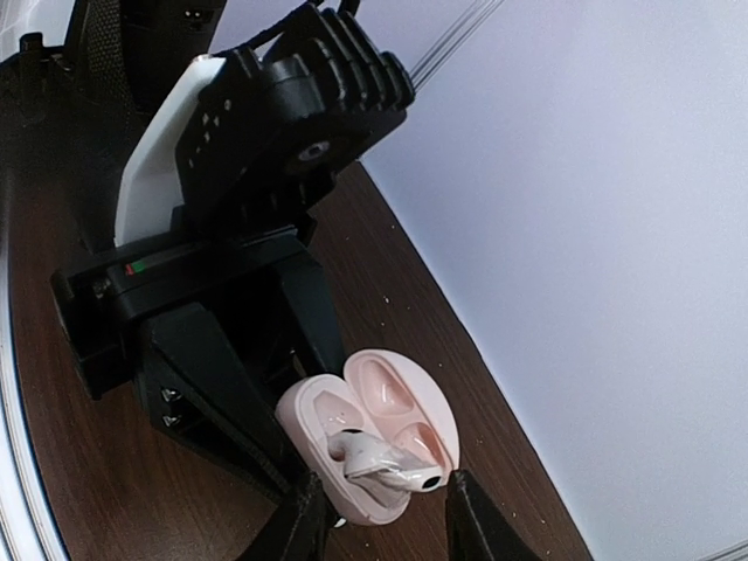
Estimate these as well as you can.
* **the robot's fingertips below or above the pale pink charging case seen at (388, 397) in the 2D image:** below
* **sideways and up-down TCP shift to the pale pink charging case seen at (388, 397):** 0.001 m right; 0.011 m up
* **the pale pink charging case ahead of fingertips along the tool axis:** 0.025 m
